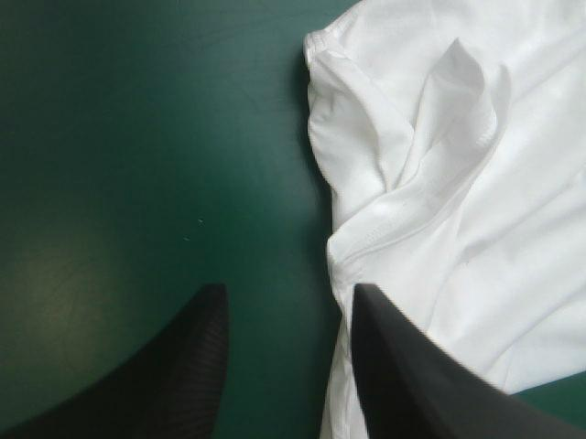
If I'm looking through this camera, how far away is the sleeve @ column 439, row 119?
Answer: Along the camera's viewing axis, the sleeve @ column 439, row 119 is 26.6 centimetres out.
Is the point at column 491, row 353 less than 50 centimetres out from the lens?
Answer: Yes.
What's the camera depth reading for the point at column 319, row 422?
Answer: The photo places the point at column 319, row 422 at a depth of 28.5 centimetres.
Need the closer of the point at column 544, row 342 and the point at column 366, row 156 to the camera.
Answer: Between the point at column 544, row 342 and the point at column 366, row 156, the lens is nearest to the point at column 366, row 156.
